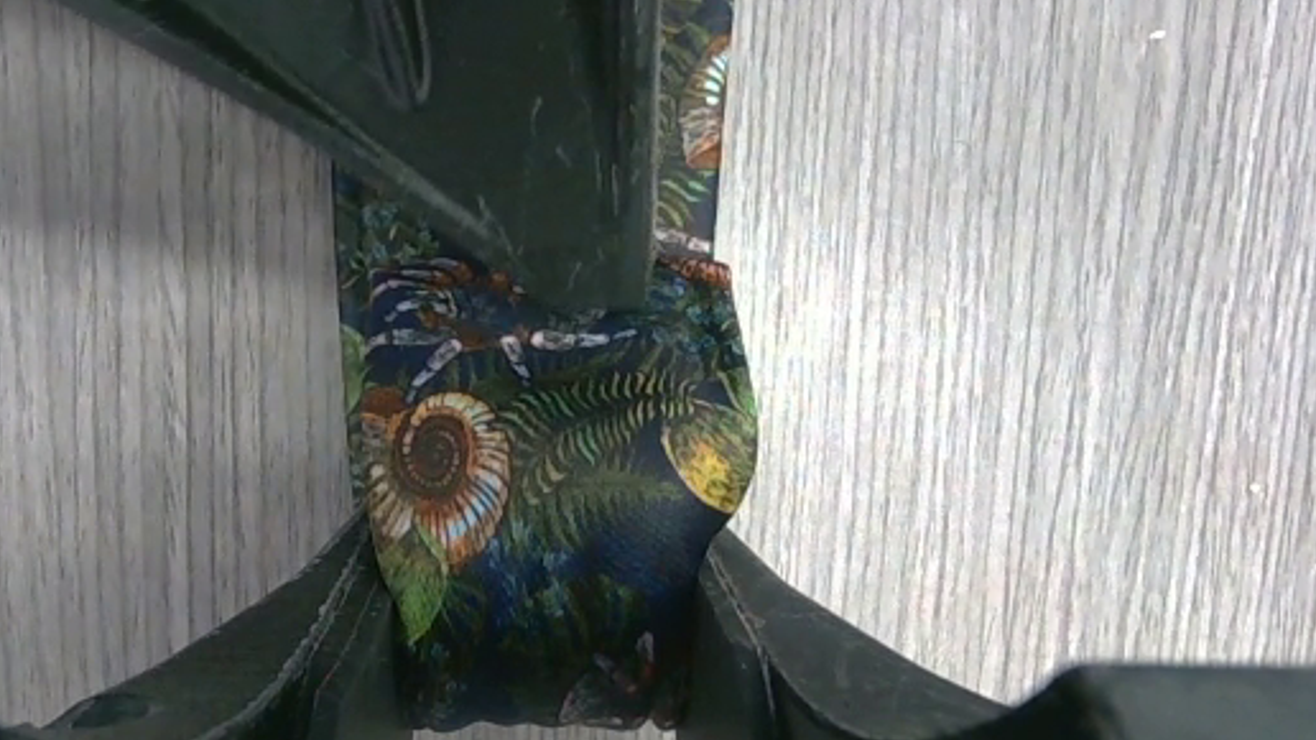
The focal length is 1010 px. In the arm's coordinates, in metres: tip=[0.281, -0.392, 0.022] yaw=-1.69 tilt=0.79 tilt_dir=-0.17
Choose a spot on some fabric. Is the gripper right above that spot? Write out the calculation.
Fabric: at (554, 463)
Going straight down, the gripper lands at: (543, 521)
Offset right in the picture ≈ 0.000 m
Offset up in the picture ≈ 0.015 m
Picture right, in the arm's axes = (cos(yaw), sin(yaw)) = (cos(-1.69), sin(-1.69)) = (-0.119, -0.993)
Picture up, in the arm's axes = (-sin(yaw), cos(yaw)) = (0.993, -0.119)
Move = offset right × picture right + offset up × picture up = 0.000 × (-0.119, -0.993) + 0.015 × (0.993, -0.119) = (0.015, -0.002) m
New position = tip + move = (0.281, -0.392) + (0.015, -0.002) = (0.296, -0.394) m
Distance to move = √(0.015² + (-0.002)²) = 0.015 m
Lined up (within 0.02 m)? 0.015 < 0.02, so yes
